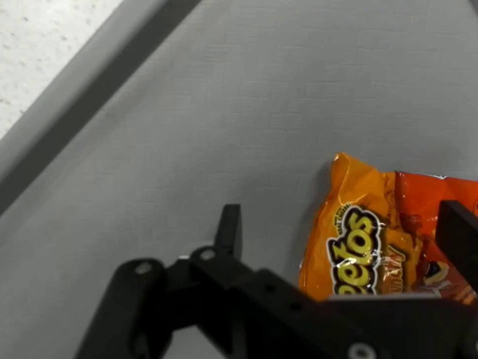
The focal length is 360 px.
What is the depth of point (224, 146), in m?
0.191
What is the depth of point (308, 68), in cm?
18.1
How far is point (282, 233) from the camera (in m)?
0.215
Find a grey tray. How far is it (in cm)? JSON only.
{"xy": [284, 81], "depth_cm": 18.2}
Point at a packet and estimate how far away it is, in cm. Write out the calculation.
Location: (361, 256)
Edge pixels: (314, 221), (420, 254)
Apparent span = √((420 - 314)² + (254 - 221)²) = 111 px
Physical span ≈ 5.4 cm
Depth = focal length × physical span / apparent span = 360 × 5.4 / 111 = 17.5 cm
